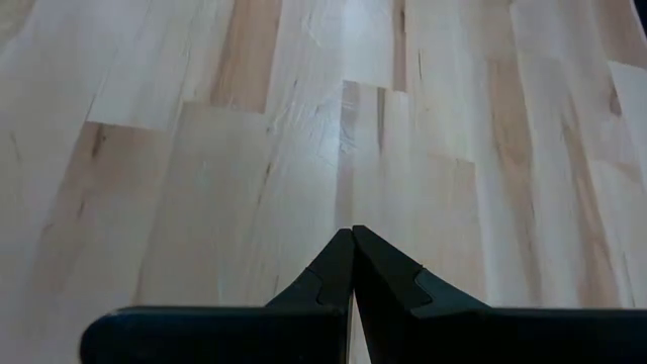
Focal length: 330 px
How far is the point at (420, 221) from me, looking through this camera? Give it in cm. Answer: 18.0 centimetres.
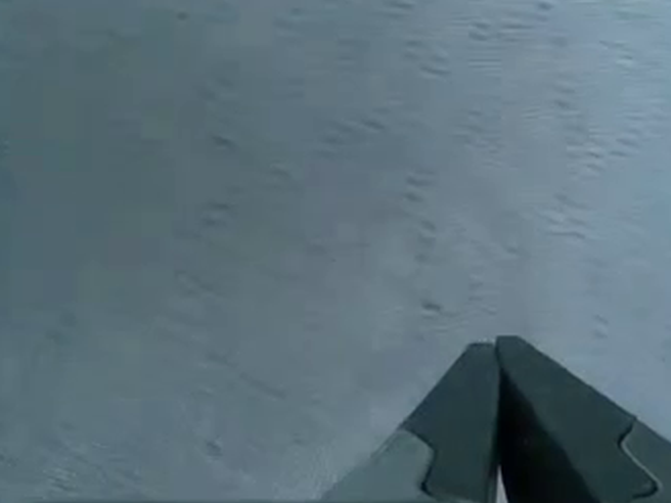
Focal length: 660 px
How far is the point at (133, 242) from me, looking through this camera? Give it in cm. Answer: 20.5 centimetres.
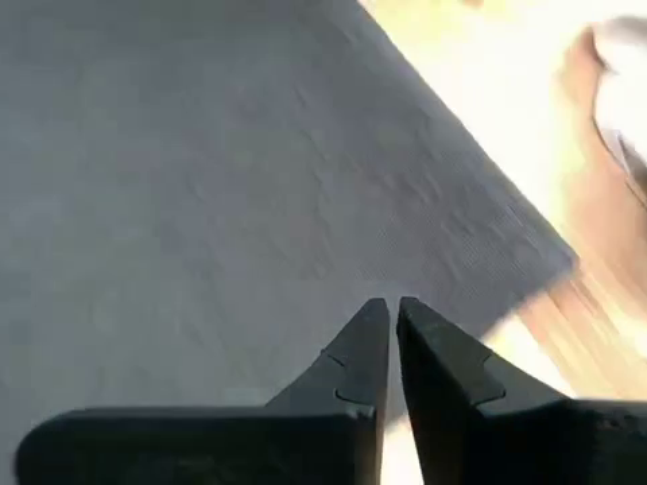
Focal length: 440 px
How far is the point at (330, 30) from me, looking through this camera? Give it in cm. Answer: 27.0 centimetres.
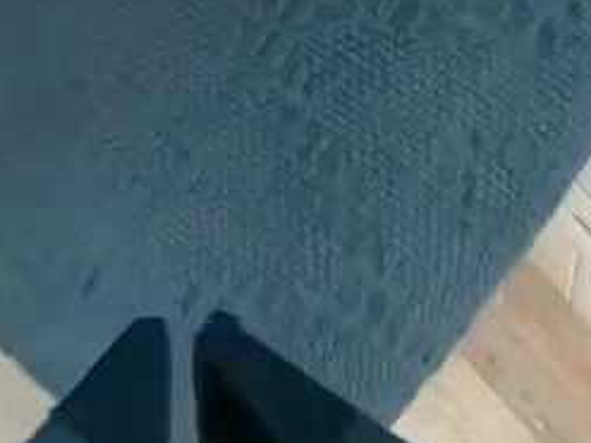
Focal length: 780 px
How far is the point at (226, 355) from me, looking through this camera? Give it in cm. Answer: 9.0 centimetres.
